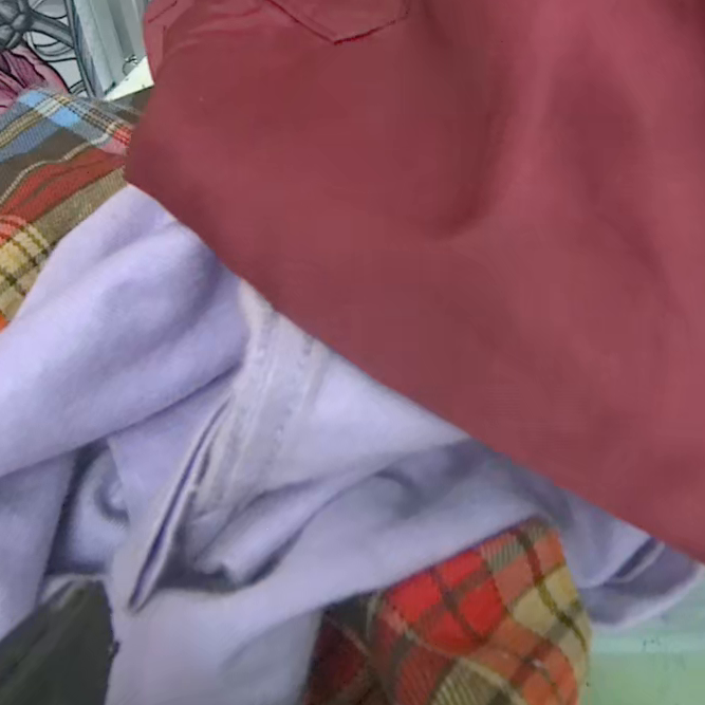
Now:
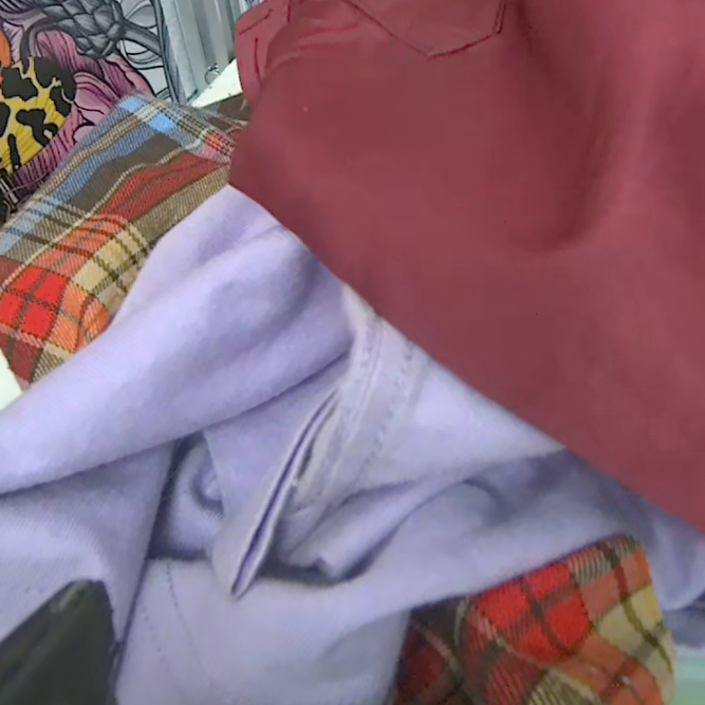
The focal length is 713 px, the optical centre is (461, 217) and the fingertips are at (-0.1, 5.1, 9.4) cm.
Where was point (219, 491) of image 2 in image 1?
[125, 500]
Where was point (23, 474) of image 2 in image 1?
out of view
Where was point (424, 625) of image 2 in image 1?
[340, 621]
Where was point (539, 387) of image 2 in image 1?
[441, 375]
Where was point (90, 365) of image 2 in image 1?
out of view
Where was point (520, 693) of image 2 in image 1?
[429, 686]
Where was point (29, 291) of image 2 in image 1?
out of view
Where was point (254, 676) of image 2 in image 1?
[155, 691]
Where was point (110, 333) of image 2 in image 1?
out of view
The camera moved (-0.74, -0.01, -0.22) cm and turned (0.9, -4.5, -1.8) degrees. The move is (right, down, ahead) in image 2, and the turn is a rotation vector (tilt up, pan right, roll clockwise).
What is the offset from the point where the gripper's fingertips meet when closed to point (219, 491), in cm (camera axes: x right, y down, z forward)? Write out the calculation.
In image 1: (125, 500)
Lens distortion: small
Without the rotation = (125, 500) rotated by (-0.9, 4.5, 1.8) degrees = (181, 494)
Disparity in x = 181 - 219 = -38 px
Pixels from centre = 181 - 461 = -280 px
Depth = (focal length × move right - pixels from centre × move ahead) / disparity = (713 × (-0.74) - (-280) × (-0.22)) / (-38) = (-527.62 - 61.6) / (-38) = -589.22 / (-38) = 15.5 cm
Right of the camera ≈ -5.2 cm
Down from the camera ≈ 5.6 cm
Offset = (right, down, depth) - fingertips = (-5.2, 5.6, 15.5) - (-0.1, 5.1, 9.4) = (-5.1, 0.5, 6.1) cm
Would the fingertips close on that exact spot? no
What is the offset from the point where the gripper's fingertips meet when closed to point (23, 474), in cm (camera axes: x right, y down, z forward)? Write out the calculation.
In image 1: out of view, so can't triangulate
Depth ≈ 13.0 cm
Right of the camera ≈ -8.0 cm
Down from the camera ≈ 4.4 cm
Offset = (right, down, depth) - fingertips = (-8.0, 4.4, 13.0) - (-0.1, 5.1, 9.4) = (-7.9, -0.7, 3.6) cm
Would the fingertips close on that exact spot? no
